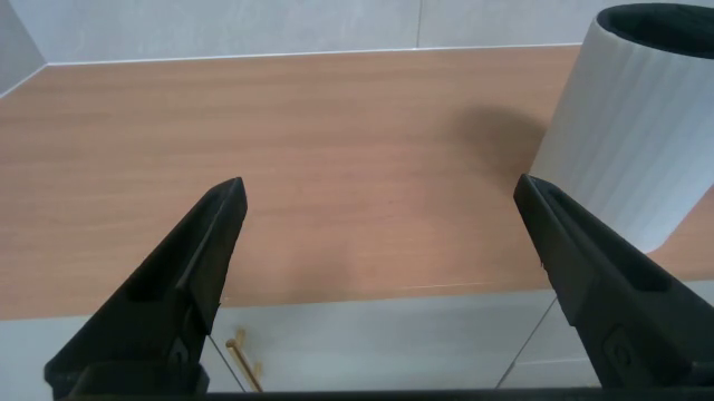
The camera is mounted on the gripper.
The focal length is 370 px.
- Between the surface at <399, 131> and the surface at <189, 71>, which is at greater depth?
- The surface at <189, 71>.
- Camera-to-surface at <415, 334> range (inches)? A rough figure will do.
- 17 in.
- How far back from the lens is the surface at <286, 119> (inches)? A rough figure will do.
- 21 in.
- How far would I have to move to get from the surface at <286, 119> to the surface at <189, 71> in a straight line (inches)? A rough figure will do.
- 10 in.
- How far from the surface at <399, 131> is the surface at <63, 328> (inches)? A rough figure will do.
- 17 in.
